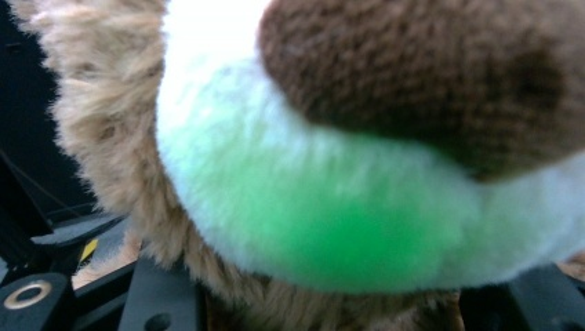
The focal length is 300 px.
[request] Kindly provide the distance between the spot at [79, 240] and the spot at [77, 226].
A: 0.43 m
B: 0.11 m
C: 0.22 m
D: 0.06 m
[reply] B
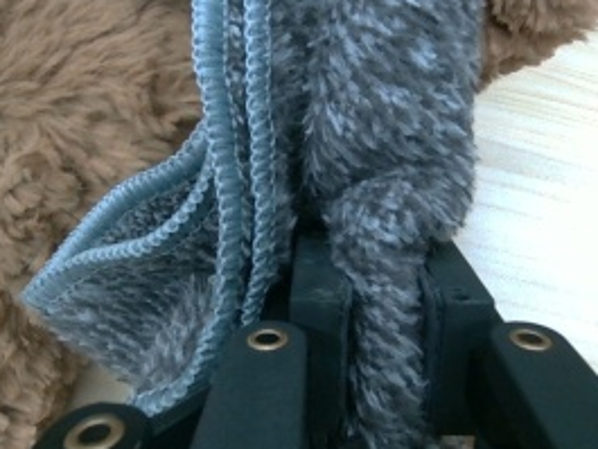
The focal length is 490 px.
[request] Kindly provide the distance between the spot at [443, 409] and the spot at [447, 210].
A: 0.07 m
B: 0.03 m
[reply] B
